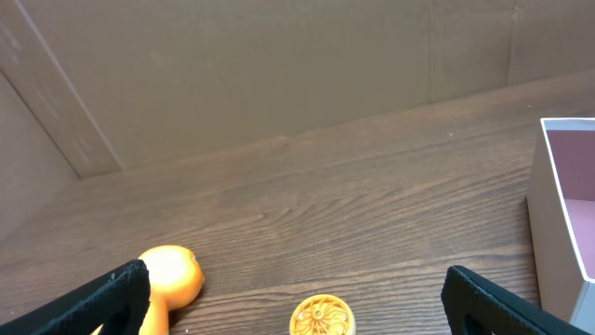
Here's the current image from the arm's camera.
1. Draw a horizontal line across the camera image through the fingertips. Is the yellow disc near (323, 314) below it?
Yes.
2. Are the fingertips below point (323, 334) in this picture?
No.
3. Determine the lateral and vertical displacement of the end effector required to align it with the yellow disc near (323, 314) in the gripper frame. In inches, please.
0.8 in right, 5.3 in down.
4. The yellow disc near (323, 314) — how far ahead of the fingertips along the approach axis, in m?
0.091 m.
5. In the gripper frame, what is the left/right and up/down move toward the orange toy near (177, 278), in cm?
11.3 cm left, 14.3 cm down.
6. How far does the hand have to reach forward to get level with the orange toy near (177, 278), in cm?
13.5 cm.
